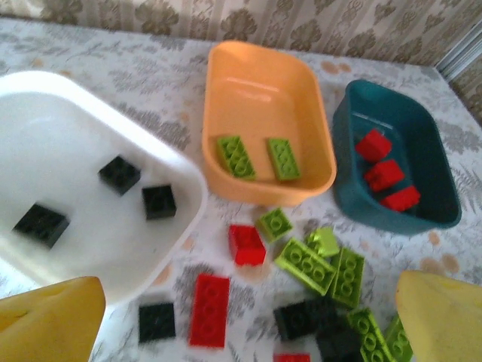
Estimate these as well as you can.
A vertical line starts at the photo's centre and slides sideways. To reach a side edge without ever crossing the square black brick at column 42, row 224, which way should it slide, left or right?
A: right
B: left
A
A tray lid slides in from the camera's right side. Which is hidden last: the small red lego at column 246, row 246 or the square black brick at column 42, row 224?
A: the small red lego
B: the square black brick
B
